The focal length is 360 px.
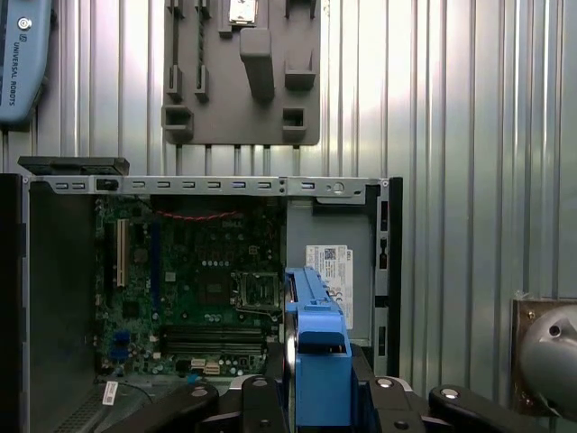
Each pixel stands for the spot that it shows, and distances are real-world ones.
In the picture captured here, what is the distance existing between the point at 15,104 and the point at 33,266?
24.8cm

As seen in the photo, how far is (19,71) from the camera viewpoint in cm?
44.5

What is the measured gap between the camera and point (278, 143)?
47.9cm

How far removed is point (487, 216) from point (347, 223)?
27.2 cm

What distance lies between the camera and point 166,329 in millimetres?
464

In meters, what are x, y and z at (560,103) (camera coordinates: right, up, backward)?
(0.376, 0.163, -0.488)

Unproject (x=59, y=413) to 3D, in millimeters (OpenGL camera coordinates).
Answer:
(-252, -212, -389)

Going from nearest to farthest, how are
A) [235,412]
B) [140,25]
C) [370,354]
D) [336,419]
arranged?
[235,412] → [336,419] → [370,354] → [140,25]

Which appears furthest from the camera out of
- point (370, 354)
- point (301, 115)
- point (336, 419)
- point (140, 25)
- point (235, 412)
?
point (140, 25)

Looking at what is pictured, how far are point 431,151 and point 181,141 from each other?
33.9 cm

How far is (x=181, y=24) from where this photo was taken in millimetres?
472

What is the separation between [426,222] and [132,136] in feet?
1.37

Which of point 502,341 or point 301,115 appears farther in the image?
point 502,341

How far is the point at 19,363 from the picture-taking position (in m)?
0.32

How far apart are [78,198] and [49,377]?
20.3cm

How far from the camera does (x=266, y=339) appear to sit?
46.3 cm

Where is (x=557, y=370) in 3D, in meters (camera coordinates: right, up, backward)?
(0.330, -0.182, -0.432)

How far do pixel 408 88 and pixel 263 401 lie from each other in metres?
0.48

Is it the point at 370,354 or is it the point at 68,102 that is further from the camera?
the point at 68,102

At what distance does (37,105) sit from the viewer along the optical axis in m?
0.48

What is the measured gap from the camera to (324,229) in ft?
1.07

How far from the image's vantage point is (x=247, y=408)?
0.314ft

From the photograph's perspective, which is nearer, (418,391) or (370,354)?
(370,354)
